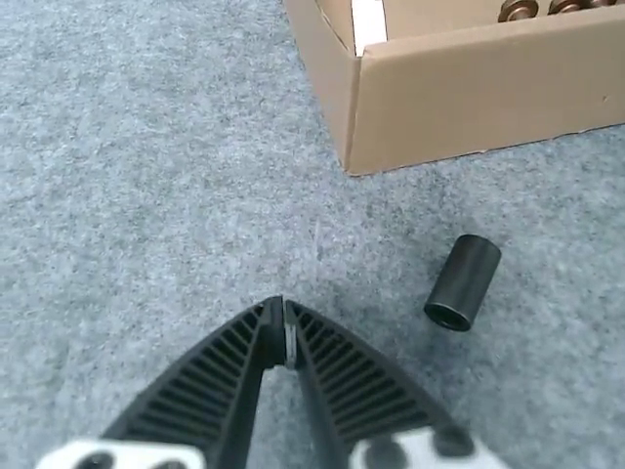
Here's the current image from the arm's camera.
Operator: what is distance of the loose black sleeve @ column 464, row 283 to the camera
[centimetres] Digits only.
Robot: 16.3
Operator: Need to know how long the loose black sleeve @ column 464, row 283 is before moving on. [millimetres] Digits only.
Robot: 37
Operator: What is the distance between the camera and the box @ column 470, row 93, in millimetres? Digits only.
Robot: 172
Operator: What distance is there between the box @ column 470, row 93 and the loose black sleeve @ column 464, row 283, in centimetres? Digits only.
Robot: 7.4
